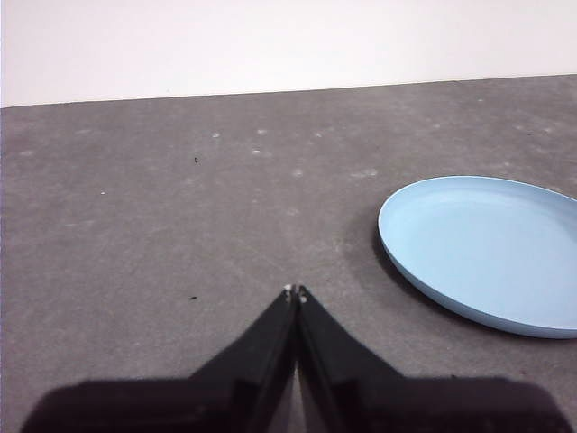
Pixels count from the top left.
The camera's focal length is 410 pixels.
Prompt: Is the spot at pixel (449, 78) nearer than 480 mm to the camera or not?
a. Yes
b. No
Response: b.

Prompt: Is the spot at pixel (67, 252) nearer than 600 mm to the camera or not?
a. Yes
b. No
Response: a.

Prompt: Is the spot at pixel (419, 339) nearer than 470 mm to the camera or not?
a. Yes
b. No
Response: a.

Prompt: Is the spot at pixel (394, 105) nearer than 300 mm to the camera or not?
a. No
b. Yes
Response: a.

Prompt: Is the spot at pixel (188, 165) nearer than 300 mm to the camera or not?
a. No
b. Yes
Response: a.

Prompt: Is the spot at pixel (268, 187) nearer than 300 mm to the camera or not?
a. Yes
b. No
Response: b.

